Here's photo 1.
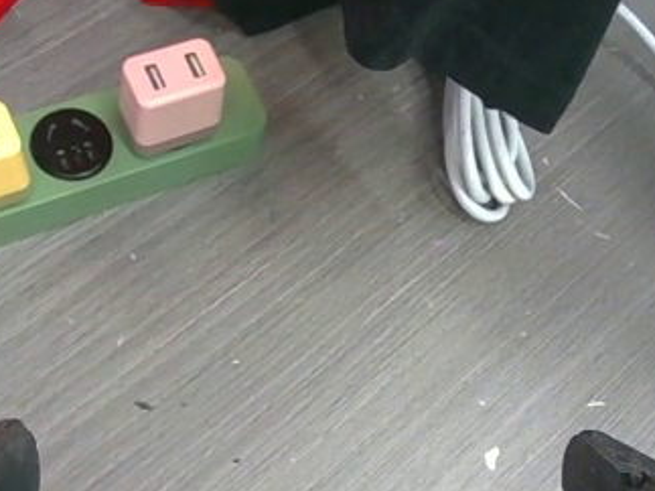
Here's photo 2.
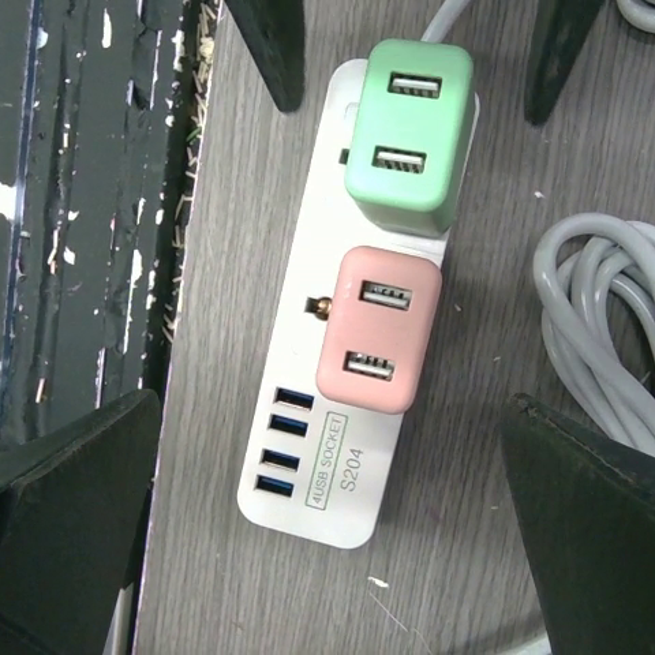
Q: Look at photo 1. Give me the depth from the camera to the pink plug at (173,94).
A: ~35.9 centimeters
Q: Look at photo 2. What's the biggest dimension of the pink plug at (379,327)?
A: ~4.0 centimeters
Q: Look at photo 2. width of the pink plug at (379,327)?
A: ~2.5 centimeters
